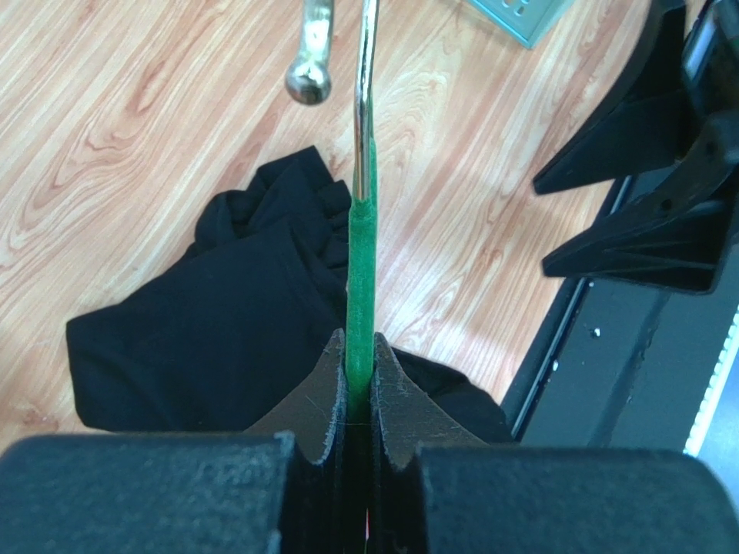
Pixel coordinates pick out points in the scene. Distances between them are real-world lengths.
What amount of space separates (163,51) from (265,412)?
11.67 inches

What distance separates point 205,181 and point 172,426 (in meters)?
0.183

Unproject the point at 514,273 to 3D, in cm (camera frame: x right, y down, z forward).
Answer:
(11.5, -0.3, 39.7)

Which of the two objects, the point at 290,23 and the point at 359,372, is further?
the point at 290,23

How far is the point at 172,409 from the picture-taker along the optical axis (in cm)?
33.3

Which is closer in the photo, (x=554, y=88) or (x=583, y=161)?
(x=583, y=161)

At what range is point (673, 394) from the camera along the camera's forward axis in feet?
1.274

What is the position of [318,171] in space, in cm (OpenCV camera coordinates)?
(-3.9, -8.0, 38.1)

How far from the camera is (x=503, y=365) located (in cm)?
38.4

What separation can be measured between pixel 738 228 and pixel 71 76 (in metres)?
0.451

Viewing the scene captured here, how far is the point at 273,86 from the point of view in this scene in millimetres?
403

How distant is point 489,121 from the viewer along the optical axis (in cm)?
41.6

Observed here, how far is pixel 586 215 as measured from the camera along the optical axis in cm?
41.1

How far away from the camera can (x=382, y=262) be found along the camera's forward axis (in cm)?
38.8

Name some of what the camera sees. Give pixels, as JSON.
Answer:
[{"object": "hanger", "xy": [361, 266]}]

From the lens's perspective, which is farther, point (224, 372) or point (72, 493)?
point (224, 372)

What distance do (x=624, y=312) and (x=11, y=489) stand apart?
430 millimetres

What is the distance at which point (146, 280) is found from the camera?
0.368 metres
